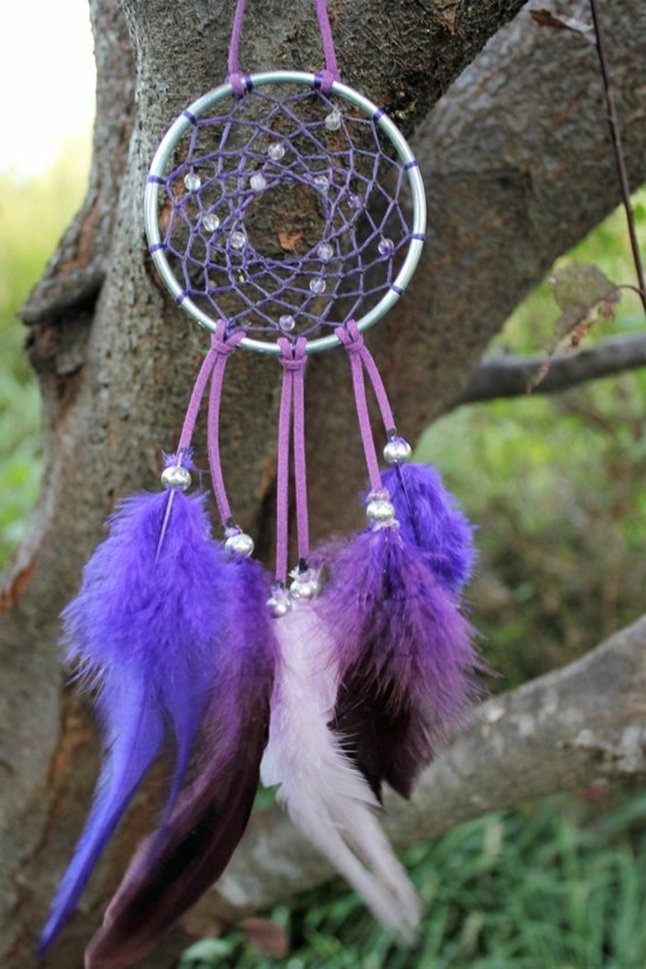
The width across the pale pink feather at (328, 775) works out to 25 millimetres.
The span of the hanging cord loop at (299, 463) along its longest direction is 80 millimetres.
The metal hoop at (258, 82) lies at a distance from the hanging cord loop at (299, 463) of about 120 millimetres.
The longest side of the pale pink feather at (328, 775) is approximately 108 millimetres.
